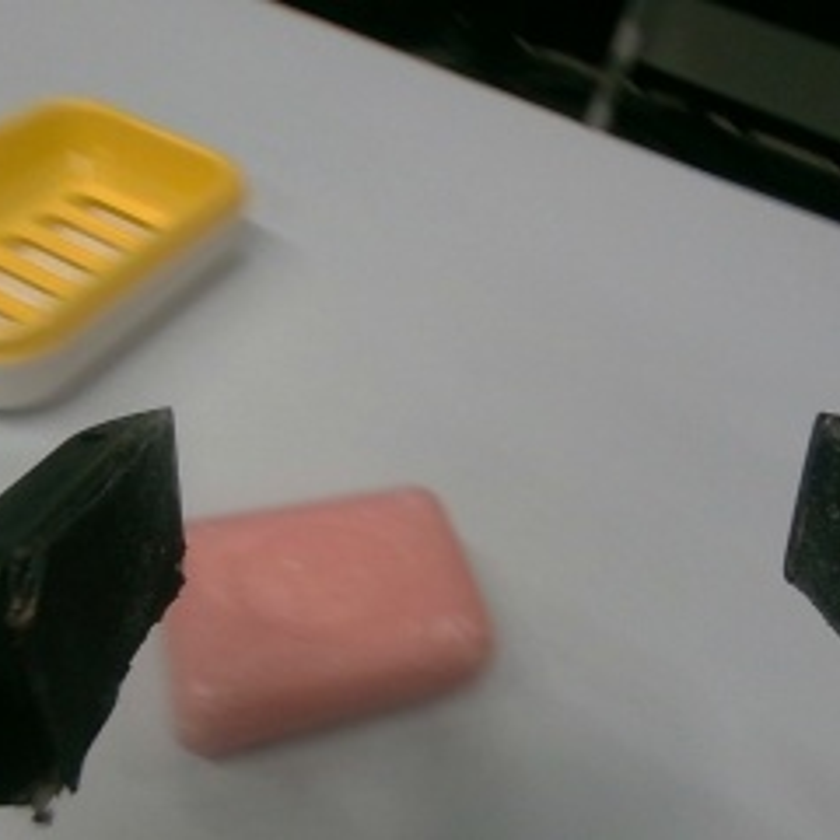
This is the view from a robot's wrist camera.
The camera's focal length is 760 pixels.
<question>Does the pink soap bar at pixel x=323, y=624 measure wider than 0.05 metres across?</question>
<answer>yes</answer>
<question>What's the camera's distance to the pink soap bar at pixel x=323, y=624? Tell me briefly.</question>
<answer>0.175 metres, roughly.</answer>
